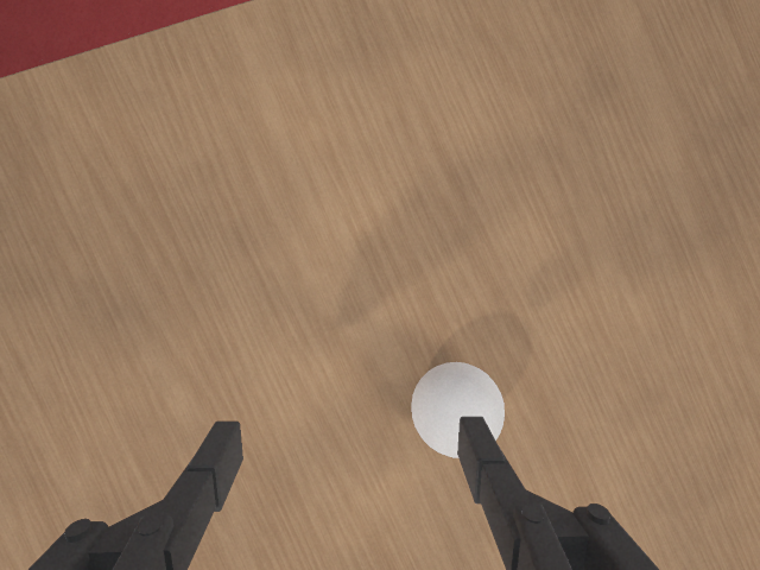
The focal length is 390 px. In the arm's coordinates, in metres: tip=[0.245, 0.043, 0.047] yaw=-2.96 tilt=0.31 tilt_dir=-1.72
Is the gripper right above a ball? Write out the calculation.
Ball: at (453, 401)
Spot straight below the gripper: (342, 396)
Offset right in the picture ~ 0.042 m
Offset up in the picture ~ 0.005 m
Picture right, in the arm's axes = (cos(yaw), sin(yaw)) = (cos(-2.96), sin(-2.96)) = (-0.984, -0.181)
Picture up, in the arm's axes = (-sin(yaw), cos(yaw)) = (0.181, -0.984)
Move = offset right * picture right + offset up * picture up = 0.042 * (-0.984, -0.181) + 0.005 * (0.181, -0.984) = (-0.040, -0.013) m
New position = tip + move = (0.245, 0.043) + (-0.040, -0.013) = (0.205, 0.030) m
Length of the move = sqrt((-0.040)**2 + (-0.013)**2) = 0.042 m
Lined up (within 0.02 m)? 0.042 >= 0.02, so no
